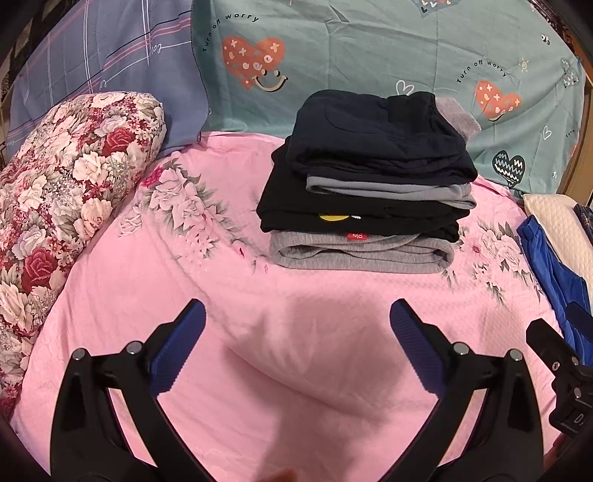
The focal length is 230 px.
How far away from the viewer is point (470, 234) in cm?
33.0

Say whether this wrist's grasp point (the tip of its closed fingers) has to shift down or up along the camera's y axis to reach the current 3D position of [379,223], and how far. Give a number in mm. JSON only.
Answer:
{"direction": "up", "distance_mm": 48}

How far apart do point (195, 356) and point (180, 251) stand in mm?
147

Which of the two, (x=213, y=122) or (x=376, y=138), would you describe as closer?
(x=376, y=138)

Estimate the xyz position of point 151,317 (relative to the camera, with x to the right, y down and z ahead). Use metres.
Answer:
(-0.171, 0.096, 0.217)

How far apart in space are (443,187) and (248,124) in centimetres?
47.2

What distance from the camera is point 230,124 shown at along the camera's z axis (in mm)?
515

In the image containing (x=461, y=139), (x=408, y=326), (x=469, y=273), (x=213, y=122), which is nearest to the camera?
(x=408, y=326)

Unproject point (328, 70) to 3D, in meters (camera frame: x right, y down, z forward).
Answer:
(0.066, -0.341, 0.376)

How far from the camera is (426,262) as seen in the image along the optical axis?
0.899 feet

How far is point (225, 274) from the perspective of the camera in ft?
0.877

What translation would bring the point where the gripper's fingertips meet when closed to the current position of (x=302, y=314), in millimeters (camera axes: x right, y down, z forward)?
(8, 51, 107)

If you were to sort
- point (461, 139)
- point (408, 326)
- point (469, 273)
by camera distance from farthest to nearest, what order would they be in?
point (469, 273), point (461, 139), point (408, 326)

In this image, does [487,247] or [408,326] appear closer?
[408,326]

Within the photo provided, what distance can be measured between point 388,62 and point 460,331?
1.629ft

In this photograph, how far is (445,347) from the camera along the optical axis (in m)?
0.065

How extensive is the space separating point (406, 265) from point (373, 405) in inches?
7.05

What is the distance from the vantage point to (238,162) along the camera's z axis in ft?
1.362

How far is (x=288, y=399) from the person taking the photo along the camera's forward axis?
0.564 ft

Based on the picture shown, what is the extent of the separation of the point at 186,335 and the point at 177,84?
20.73 inches

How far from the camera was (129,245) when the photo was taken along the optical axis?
0.284 meters

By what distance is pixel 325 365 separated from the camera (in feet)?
0.649

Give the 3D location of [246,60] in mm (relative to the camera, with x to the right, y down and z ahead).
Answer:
(-108, -380, 378)

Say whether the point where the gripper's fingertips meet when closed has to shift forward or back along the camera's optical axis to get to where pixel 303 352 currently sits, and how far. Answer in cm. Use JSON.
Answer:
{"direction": "forward", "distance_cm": 7.7}

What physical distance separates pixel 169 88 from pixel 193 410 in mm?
584

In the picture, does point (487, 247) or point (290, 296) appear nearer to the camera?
point (290, 296)

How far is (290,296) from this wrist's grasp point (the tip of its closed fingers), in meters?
0.126
